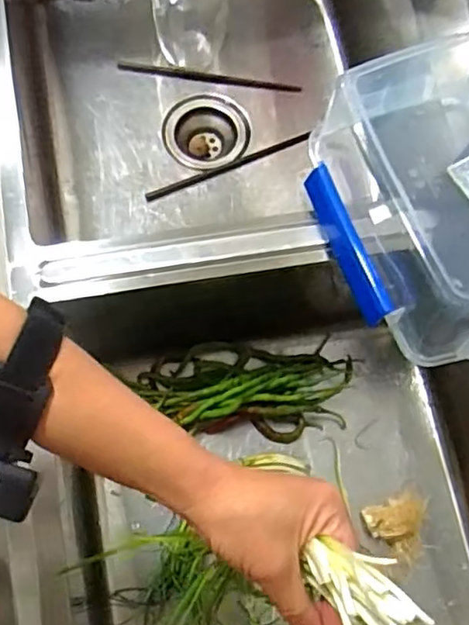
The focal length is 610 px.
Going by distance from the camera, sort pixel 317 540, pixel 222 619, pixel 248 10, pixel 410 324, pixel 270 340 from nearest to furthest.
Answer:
pixel 317 540
pixel 410 324
pixel 222 619
pixel 270 340
pixel 248 10

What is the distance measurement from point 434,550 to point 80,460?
1.559 feet

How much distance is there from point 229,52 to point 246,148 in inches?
5.85

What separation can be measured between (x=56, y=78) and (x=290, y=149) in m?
0.320

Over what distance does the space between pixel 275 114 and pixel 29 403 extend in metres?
0.636

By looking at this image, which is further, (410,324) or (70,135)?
(70,135)

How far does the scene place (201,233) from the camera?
0.559 m

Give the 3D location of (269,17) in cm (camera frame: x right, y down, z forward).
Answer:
(4.4, -38.1, 88.4)

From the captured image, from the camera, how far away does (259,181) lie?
0.798m

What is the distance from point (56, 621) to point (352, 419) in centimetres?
38.4

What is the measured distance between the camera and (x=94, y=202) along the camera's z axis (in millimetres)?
774

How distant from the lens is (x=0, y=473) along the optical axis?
0.302m

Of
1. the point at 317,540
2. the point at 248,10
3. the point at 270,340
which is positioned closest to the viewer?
the point at 317,540

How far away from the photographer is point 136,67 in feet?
2.791

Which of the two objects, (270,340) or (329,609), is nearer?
(329,609)

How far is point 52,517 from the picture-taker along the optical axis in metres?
0.605

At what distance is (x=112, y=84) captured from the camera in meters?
0.840

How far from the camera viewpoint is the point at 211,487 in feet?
1.010

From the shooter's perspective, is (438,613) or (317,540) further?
(438,613)

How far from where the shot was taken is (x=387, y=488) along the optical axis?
667 mm

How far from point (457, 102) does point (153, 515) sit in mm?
499

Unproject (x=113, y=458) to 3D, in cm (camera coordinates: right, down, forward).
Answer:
(-6.3, 7.6, 30.4)

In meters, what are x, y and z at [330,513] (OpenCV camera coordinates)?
(0.051, 0.107, 0.311)
